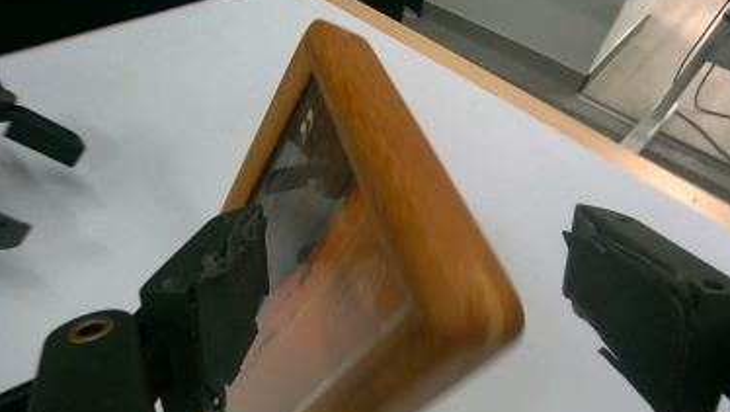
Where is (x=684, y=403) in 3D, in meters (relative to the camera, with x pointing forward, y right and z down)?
(0.067, 0.052, 0.032)

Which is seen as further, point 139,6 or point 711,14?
point 711,14

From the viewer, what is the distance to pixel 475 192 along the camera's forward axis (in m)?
0.32

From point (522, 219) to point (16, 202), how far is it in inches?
13.39

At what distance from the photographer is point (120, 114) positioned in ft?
1.12

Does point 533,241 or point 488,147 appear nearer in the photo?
point 533,241

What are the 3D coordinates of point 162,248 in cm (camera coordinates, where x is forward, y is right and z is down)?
(26.8, -12.6, 2.7)

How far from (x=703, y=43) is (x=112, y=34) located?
1599 millimetres

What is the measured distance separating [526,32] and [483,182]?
1.52 metres

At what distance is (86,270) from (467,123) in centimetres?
30.1

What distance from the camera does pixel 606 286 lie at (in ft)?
0.27

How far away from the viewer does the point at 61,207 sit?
0.918 feet

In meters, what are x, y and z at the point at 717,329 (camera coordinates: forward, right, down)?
(0.063, 0.054, 0.019)

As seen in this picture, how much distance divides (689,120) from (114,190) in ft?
6.14

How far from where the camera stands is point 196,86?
14.59 inches

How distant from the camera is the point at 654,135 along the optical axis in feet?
4.73

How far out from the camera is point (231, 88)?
37.4 cm

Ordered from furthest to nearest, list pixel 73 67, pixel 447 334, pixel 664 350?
pixel 73 67, pixel 447 334, pixel 664 350

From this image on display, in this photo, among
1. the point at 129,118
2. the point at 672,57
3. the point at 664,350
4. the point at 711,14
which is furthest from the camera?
the point at 711,14

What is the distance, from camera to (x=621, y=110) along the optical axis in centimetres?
150.9

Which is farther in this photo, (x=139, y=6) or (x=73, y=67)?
(x=139, y=6)

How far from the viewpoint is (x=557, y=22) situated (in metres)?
1.50

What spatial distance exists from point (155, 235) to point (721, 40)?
1635mm
